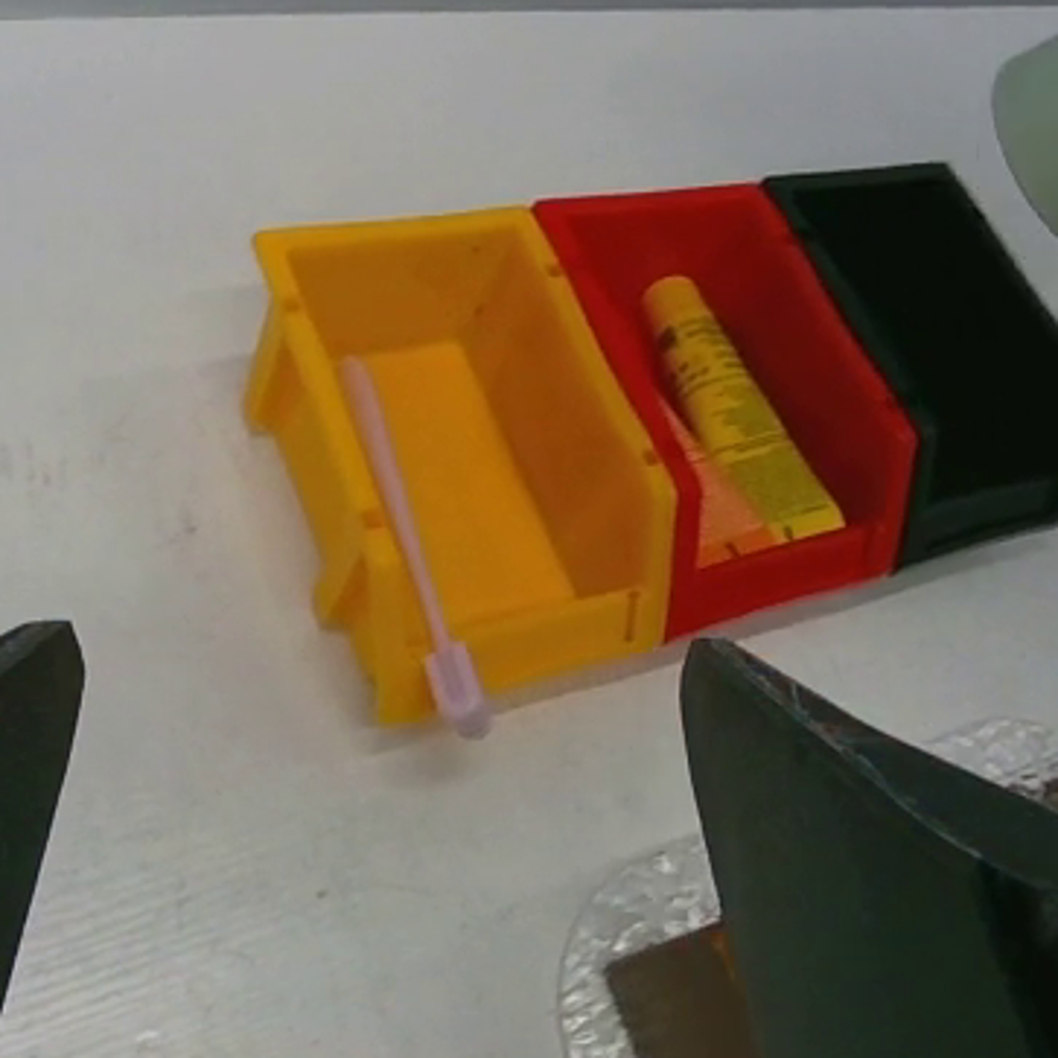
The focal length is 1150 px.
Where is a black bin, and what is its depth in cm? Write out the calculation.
Position in the image: (998, 394)
Edge pixels: (891, 166), (1020, 531)
Size in the image = sqrt((1020 - 891)**2 + (531 - 166)**2) = 387 px
Real size ~ 18.3 cm
Depth = focal length * real size / size in the image = 1150 * 18.3 / 387 = 54.4 cm
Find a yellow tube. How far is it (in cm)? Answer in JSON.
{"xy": [727, 409], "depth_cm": 49.5}
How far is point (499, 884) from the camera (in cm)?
40.9
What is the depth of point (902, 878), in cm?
8.0
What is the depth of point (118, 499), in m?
0.439
